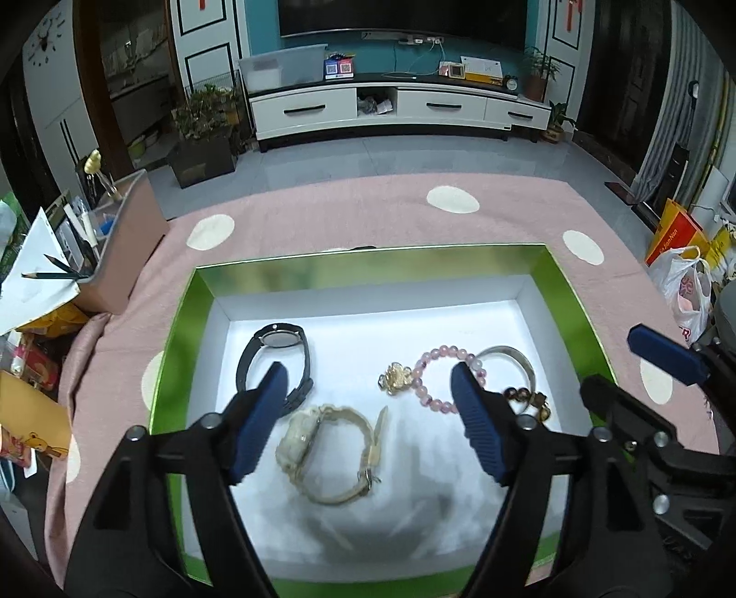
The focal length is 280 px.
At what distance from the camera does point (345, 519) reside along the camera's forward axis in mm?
140

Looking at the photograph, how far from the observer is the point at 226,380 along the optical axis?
20.2 centimetres

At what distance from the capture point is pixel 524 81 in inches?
57.95

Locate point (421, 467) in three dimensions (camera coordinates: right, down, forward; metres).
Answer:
(0.036, 0.119, 0.162)

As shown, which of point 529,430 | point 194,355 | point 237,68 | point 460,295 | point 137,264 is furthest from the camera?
point 237,68

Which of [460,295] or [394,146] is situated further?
[394,146]

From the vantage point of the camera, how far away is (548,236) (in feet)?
1.028

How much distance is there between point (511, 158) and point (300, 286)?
71.12 inches

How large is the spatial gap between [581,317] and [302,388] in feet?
0.658

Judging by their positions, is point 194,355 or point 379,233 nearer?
point 194,355

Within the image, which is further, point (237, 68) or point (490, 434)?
point (237, 68)

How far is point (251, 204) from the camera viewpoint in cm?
35.6

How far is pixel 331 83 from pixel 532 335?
1.608 metres

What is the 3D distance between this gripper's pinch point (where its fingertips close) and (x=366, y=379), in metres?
0.081

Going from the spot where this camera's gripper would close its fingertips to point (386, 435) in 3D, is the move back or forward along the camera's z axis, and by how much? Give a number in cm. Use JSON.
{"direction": "forward", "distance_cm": 4.8}

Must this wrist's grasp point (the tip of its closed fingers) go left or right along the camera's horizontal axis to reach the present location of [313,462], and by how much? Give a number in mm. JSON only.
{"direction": "left", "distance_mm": 37}

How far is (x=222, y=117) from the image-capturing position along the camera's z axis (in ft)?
4.363

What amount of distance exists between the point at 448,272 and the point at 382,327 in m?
0.071

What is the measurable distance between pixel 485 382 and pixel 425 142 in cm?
169.3

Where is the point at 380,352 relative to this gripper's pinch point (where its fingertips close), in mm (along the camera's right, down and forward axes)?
(10, 13, 89)

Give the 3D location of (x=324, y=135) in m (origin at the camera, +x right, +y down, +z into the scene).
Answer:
(-0.266, -0.951, 1.522)

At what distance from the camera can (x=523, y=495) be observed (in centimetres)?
4.5

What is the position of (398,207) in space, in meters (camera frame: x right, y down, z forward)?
(0.038, -0.106, 0.344)

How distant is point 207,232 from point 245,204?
0.068 metres

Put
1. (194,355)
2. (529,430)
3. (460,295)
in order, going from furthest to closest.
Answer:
(460,295), (194,355), (529,430)

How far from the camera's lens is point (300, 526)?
0.443 ft

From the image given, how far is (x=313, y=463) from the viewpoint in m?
0.163
